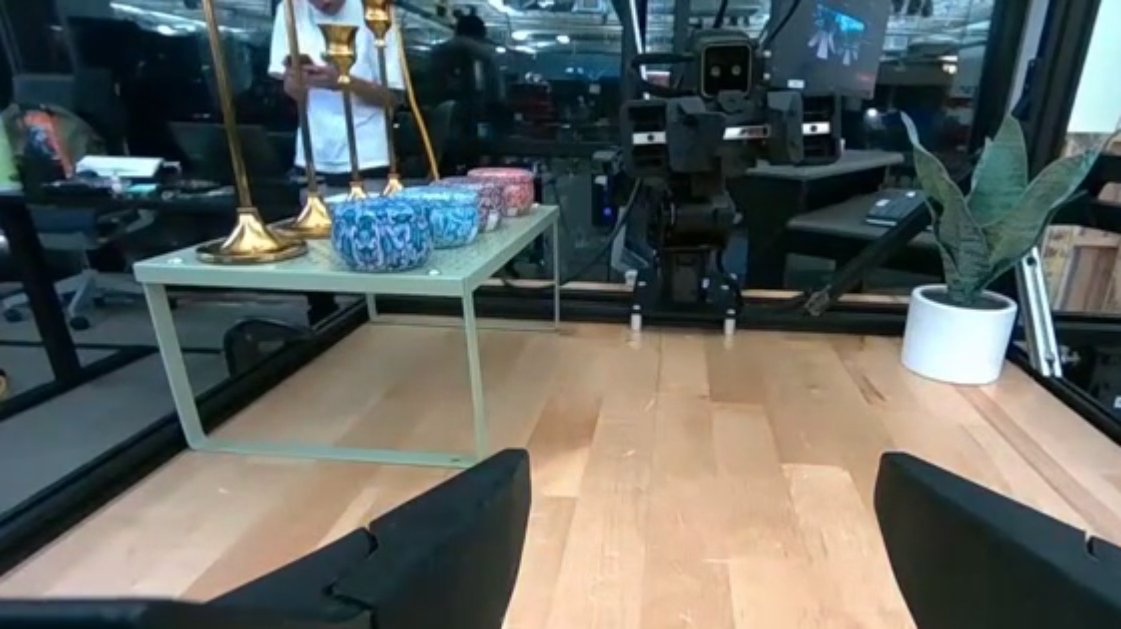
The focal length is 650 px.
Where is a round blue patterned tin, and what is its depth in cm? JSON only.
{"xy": [380, 222], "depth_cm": 40.4}
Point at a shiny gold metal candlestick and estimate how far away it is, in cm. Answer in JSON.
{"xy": [250, 246], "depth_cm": 42.5}
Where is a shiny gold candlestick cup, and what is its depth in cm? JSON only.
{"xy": [308, 226], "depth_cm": 50.3}
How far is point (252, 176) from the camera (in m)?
2.071
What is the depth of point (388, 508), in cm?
40.3
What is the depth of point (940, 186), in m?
0.612
